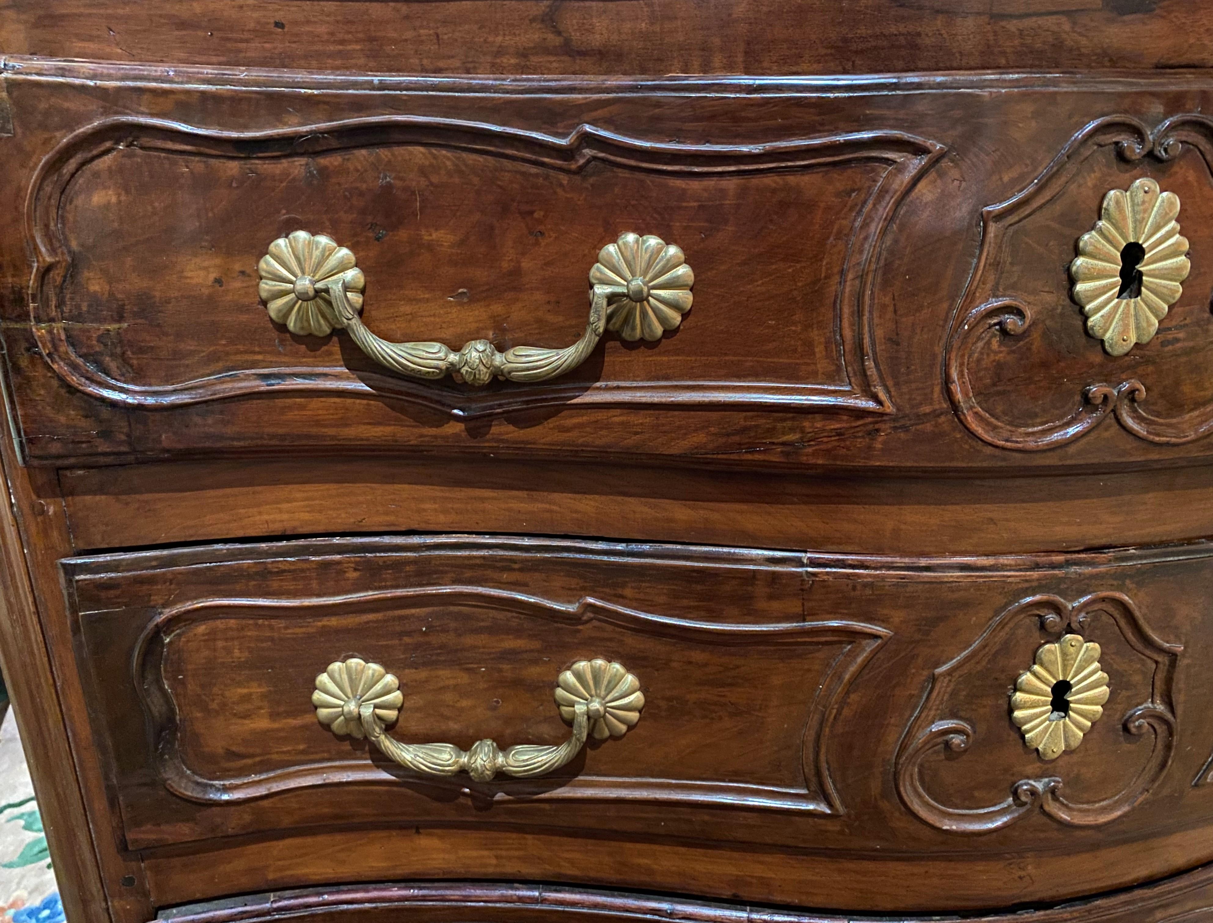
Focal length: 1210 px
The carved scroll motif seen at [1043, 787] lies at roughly 602 mm from the camera.
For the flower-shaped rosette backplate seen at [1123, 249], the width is 47 mm.
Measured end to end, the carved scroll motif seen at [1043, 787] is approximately 155 mm.
